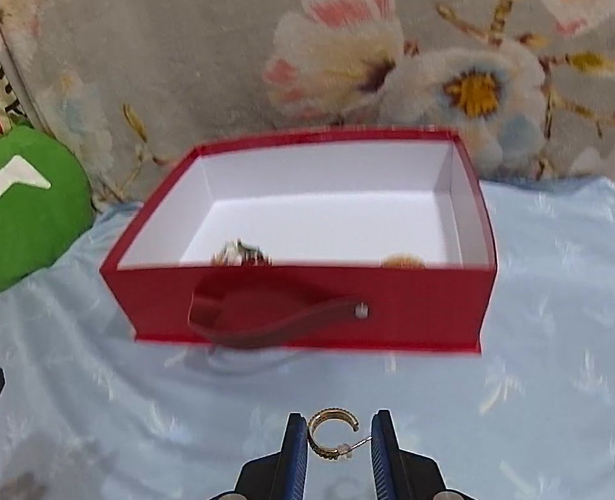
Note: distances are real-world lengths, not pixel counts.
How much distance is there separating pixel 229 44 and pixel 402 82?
0.221 m

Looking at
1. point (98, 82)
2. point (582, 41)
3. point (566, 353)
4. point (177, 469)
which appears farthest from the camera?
point (98, 82)

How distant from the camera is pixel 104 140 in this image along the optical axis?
0.593 metres

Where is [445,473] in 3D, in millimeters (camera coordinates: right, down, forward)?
(86, 138, 213)

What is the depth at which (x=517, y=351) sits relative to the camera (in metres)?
0.298

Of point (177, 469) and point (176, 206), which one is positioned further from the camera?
point (176, 206)

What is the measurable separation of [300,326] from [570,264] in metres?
0.303

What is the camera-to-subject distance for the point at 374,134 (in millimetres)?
457

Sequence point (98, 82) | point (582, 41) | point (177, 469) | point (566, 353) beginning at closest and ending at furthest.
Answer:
point (177, 469)
point (566, 353)
point (582, 41)
point (98, 82)

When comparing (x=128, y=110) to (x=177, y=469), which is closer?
(x=177, y=469)

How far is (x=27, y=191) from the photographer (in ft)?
1.861

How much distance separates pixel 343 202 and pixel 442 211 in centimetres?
12.1

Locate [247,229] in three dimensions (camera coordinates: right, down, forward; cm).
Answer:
(-7.2, -2.6, 48.5)

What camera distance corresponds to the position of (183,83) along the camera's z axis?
51.4 cm

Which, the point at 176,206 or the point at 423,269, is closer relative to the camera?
the point at 423,269

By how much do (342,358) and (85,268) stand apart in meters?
0.401

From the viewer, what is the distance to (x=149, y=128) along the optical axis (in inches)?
22.26

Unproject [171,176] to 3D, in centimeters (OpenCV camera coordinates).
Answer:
(-15.8, -8.9, 44.9)

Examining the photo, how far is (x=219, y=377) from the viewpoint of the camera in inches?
12.36

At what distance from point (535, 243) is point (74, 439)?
49.5 cm

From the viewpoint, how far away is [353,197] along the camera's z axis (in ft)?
1.651

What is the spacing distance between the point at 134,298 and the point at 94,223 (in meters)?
0.422

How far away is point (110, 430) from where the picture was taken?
0.271m
